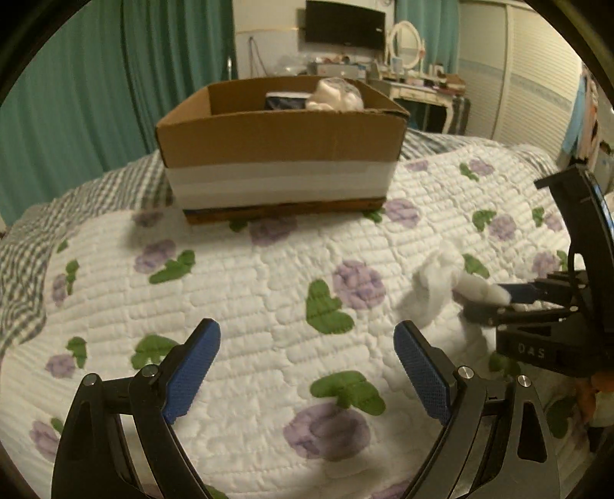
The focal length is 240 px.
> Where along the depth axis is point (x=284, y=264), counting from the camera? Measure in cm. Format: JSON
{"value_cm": 19.5}
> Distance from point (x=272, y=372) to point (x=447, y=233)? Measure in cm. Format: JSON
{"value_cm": 22.2}
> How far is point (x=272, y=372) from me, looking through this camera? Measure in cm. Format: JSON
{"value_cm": 14.3}
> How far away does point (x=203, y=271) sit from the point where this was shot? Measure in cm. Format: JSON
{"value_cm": 18.6}
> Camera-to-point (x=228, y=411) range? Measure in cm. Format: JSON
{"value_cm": 12.3}
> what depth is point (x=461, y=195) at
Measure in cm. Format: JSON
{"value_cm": 25.4}
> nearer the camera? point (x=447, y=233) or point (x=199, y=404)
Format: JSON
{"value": "point (x=199, y=404)"}
